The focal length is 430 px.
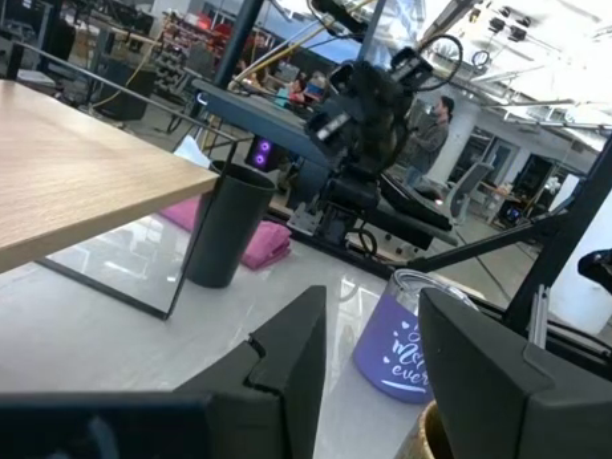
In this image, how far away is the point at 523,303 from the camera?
0.699 metres

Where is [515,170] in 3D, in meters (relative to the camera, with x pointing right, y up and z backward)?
(1.929, 0.543, -3.811)

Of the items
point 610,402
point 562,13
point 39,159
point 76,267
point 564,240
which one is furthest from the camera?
point 562,13

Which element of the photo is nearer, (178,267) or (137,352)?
(137,352)

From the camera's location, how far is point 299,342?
0.242 ft

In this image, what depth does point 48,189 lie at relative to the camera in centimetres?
22.2

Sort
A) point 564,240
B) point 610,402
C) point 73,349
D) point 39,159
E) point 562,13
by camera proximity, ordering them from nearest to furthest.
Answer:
point 610,402 < point 39,159 < point 73,349 < point 564,240 < point 562,13

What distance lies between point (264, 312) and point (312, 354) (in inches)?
14.75

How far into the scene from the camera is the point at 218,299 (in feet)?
1.413

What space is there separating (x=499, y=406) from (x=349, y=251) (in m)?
0.687

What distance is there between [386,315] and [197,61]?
10.856ft

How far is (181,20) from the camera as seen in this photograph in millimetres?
3245

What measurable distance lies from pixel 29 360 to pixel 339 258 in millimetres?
482

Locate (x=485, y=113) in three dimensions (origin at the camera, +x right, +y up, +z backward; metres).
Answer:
(1.762, 1.141, -4.094)

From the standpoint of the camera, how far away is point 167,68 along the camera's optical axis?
10.706 ft

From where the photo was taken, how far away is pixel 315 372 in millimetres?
82

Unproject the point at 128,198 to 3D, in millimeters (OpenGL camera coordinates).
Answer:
(-100, 18, -249)

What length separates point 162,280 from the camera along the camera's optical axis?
1.394ft

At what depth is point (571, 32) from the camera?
12.295 feet

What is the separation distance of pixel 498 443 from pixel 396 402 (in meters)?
0.363

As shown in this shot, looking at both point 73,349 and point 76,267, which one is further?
point 76,267

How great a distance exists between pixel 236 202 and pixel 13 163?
22.7 cm

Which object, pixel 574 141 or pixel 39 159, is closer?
pixel 39 159
